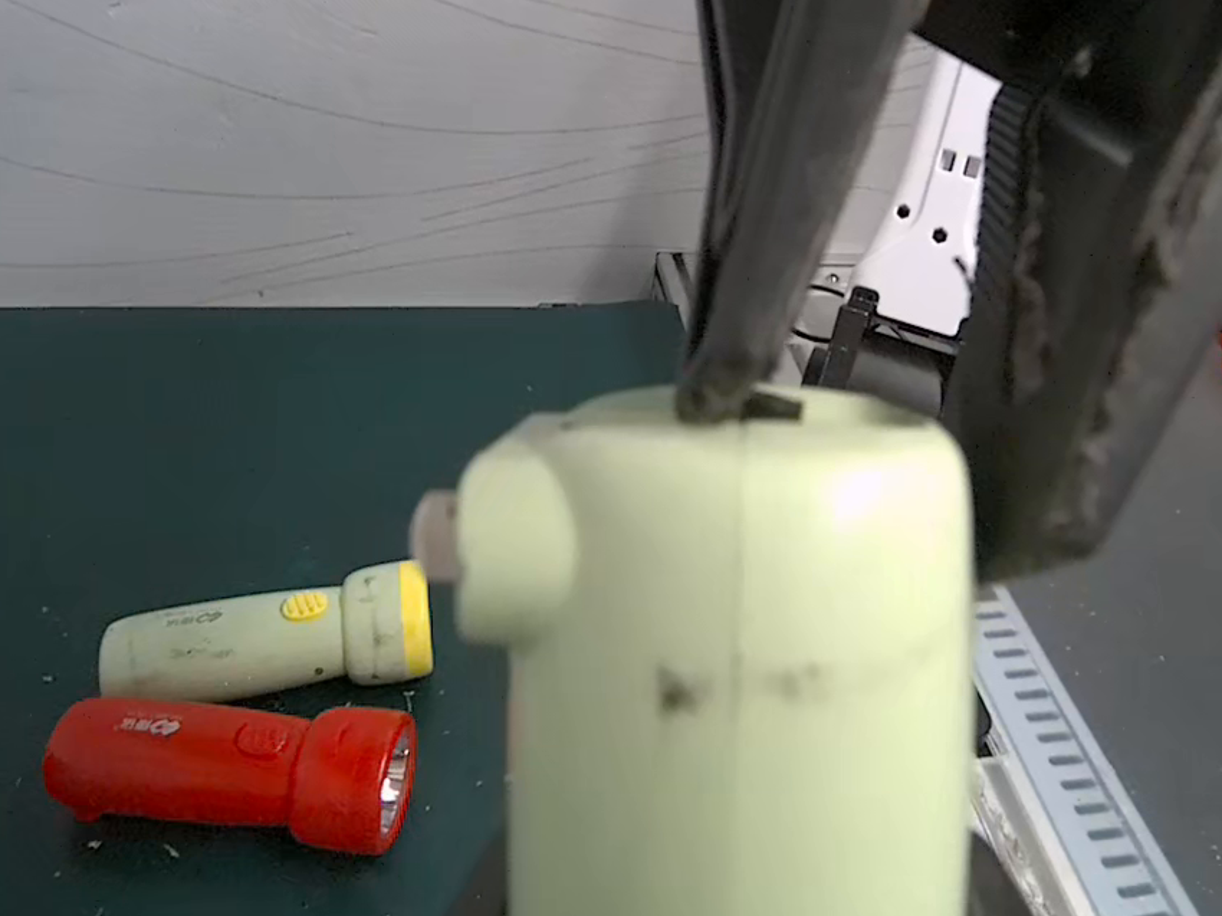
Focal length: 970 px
Q: What is the longest measurement of the glossy red plastic flashlight at (317,778)? Answer in a sentence.
A: My estimate is 12.5cm.
Q: i need the depth for the glossy red plastic flashlight at (317,778)
Answer in a sentence.
A: The glossy red plastic flashlight at (317,778) sits about 34.0cm away.
